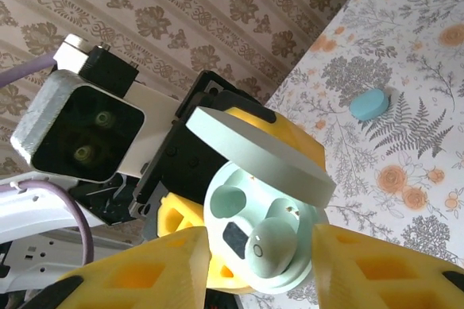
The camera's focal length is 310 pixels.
the earbud vertical alignment error from the gripper's centerline, hand camera:
down: 8 mm
fingertips to the teal oval case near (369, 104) along approach axis:
381 mm
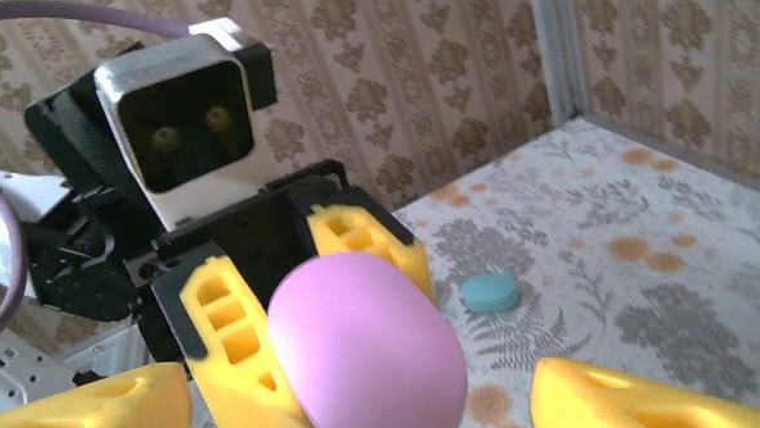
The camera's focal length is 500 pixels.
fingertips to the case along approach axis:
19 mm
